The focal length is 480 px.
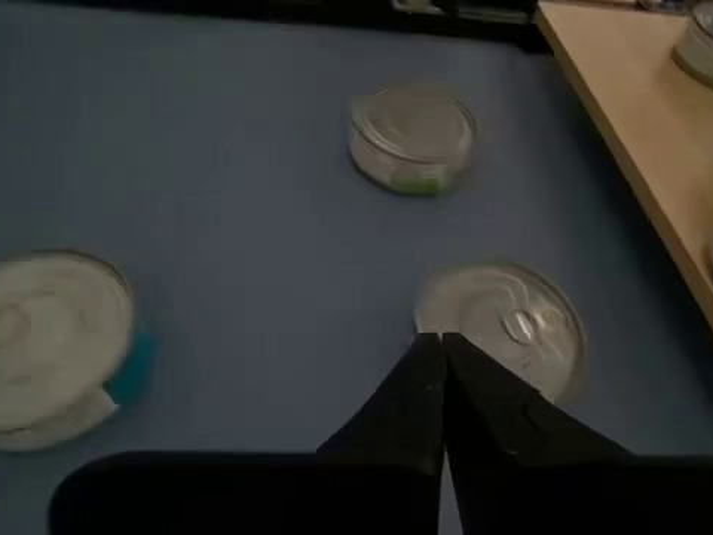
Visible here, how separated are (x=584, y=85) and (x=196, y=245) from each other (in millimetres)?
299

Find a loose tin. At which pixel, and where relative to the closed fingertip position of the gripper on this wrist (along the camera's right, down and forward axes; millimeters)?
(502, 321), offset (55, 8, 128)

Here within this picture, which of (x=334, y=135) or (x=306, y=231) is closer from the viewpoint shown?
(x=306, y=231)

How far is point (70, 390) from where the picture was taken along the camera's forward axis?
19.8 cm

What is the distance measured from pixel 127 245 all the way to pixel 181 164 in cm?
7.0

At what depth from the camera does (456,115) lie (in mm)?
326

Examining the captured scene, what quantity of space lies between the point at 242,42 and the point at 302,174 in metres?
0.16

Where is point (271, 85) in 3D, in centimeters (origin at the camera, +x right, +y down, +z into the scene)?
(-6.5, -13.9, 37.5)

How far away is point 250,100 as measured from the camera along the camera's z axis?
1.187 feet

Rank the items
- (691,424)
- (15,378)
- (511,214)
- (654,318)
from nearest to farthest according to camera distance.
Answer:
1. (15,378)
2. (691,424)
3. (654,318)
4. (511,214)

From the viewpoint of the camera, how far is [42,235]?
0.27m

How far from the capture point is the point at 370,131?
1.003 ft

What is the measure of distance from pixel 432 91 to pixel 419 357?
0.944 ft

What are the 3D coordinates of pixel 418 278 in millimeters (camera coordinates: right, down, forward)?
(37, 7, 283)

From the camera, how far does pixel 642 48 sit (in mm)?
394

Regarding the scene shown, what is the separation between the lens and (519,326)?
0.23 metres

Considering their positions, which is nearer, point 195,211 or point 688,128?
point 195,211

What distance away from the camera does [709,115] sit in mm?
345
